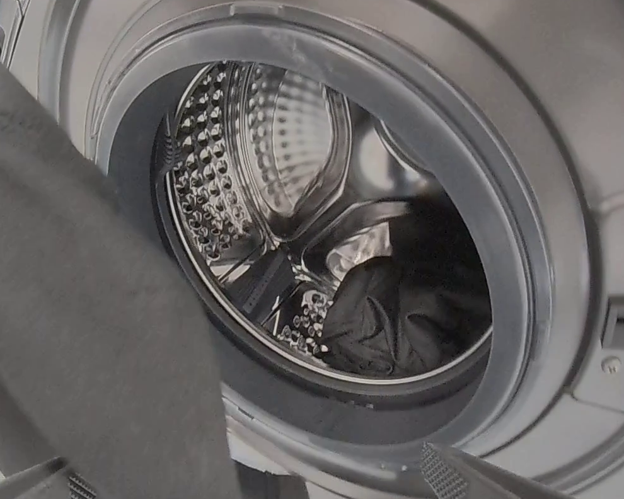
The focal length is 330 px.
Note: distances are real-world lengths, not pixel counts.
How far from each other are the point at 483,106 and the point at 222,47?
9.8cm

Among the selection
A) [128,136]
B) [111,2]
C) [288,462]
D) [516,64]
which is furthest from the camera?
[288,462]

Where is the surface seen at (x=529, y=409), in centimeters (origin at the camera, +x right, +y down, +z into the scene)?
(10.7, 7.3, 13.3)

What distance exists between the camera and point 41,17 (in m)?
0.145

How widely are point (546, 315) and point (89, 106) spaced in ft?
0.907

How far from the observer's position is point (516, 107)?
0.090 m

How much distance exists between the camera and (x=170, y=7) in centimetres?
12.0

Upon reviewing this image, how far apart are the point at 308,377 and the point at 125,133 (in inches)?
10.54

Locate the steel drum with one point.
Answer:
(259, 166)

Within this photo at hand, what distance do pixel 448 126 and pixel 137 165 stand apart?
0.719 ft

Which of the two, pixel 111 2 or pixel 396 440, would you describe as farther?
pixel 396 440

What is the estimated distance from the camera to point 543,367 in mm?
121

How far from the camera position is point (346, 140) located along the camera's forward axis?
411 millimetres

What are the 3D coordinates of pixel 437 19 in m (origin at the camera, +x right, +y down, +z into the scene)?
(0.039, -0.069, 0.087)

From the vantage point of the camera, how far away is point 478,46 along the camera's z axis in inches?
3.38

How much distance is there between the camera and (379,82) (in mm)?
103

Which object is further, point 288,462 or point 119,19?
point 288,462

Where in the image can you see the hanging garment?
(31,279)

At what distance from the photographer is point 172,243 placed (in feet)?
1.035
